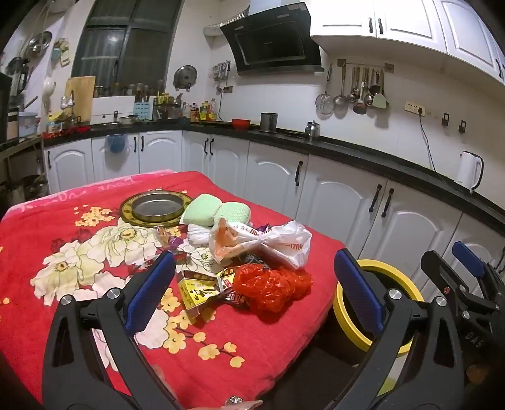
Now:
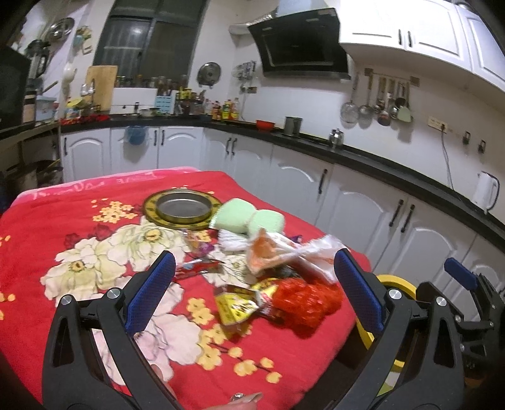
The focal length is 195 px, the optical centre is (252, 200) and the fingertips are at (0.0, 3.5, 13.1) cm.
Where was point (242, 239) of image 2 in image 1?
[208, 232]
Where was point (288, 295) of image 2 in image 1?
[246, 280]
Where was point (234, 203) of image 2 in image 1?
[202, 198]
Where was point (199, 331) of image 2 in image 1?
[167, 318]
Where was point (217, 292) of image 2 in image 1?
[179, 279]
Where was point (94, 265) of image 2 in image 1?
[75, 264]
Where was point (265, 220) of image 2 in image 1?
[231, 212]
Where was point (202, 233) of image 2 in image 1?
[173, 229]
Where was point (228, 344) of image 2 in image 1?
[193, 329]
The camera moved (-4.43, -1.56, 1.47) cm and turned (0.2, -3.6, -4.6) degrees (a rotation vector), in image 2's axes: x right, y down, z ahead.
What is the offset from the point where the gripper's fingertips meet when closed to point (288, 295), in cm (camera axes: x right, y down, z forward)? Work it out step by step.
Same point in image 1: (246, 280)
Lens distortion: too large to triangulate
Depth ≈ 21.3 cm
Right of the camera ≈ 4.4 cm
Down from the camera ≈ 11.5 cm
From the fingertips = (right, down, depth) - fingertips = (4.4, 11.5, 21.3) - (0.0, 3.5, 13.1) = (4.4, 8.0, 8.2) cm
Between the fingers? no
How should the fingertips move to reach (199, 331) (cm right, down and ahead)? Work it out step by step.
Same point in image 1: (167, 318)
Lens distortion: too large to triangulate
Depth ≈ 18.7 cm
Right of the camera ≈ -6.3 cm
Down from the camera ≈ 15.6 cm
From the fingertips = (right, down, depth) - fingertips = (-6.3, 15.6, 18.7) - (0.0, 3.5, 13.1) = (-6.3, 12.1, 5.6) cm
Between the fingers? no
